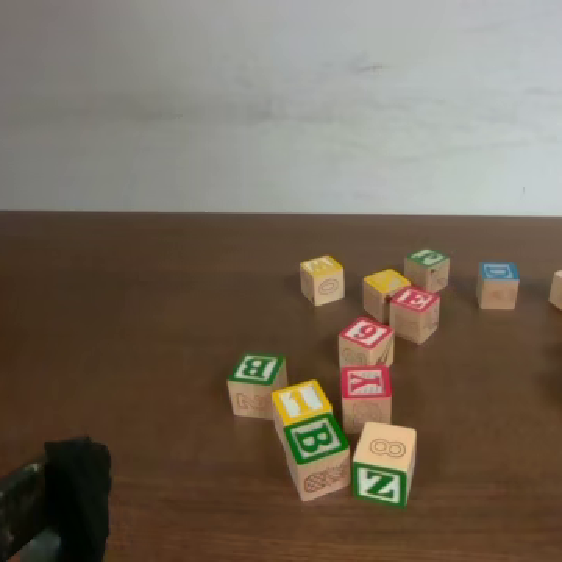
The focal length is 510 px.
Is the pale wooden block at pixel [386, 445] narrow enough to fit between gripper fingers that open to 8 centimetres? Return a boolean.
True
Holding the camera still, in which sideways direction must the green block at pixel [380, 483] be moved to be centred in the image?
left
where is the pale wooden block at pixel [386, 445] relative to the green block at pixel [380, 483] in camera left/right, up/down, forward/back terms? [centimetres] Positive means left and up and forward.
(-0.4, 1.8, 0.5)
